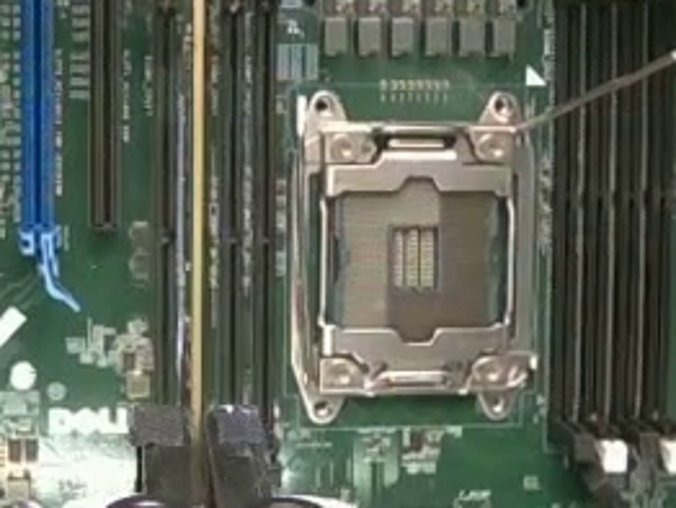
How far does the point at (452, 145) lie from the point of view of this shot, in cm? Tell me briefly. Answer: Seen from the camera, the point at (452, 145) lies at a depth of 32 cm.
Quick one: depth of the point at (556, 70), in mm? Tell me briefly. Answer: In this image, the depth of the point at (556, 70) is roughly 331 mm.
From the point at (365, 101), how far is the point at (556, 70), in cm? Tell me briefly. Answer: The distance of the point at (365, 101) from the point at (556, 70) is about 6 cm.
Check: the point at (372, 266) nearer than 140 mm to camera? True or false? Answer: False
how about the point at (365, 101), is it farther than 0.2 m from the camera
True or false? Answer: True
